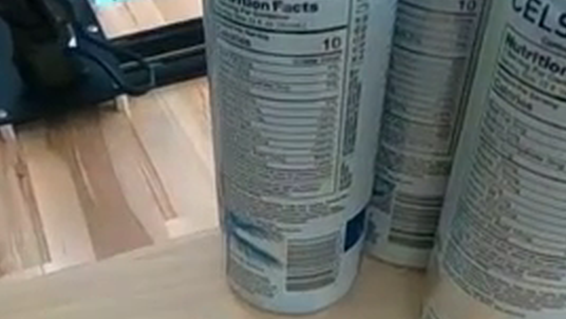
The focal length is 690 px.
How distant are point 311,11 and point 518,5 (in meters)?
0.050

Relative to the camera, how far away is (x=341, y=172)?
9.06 inches

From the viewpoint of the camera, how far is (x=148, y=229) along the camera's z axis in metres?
0.512

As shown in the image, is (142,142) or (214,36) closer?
(214,36)

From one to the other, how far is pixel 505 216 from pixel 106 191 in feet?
1.331

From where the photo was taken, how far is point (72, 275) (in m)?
0.287

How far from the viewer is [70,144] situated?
590 mm

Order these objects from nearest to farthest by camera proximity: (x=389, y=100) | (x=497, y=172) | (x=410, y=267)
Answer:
(x=497, y=172) < (x=389, y=100) < (x=410, y=267)

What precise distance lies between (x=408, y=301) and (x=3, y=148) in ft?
1.413

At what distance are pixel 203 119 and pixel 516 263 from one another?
44.4 cm

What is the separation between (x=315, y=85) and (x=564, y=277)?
0.088 metres

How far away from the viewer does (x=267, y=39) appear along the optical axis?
193 millimetres

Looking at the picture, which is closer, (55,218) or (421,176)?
(421,176)

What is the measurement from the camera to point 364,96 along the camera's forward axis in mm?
216

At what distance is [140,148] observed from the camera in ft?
1.922

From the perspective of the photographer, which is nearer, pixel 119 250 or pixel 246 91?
pixel 246 91

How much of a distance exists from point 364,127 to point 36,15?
1.410 ft

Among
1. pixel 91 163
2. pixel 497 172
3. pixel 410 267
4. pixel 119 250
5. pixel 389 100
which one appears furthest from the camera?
pixel 91 163

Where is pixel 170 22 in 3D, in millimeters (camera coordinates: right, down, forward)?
(-122, -146, 742)

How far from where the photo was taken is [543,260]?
0.196 m

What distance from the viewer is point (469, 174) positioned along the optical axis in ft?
0.661

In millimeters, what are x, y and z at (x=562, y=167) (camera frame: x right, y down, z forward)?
(67, 3, 177)

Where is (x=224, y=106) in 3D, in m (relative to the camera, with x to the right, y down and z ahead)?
(-0.019, -0.016, 0.219)
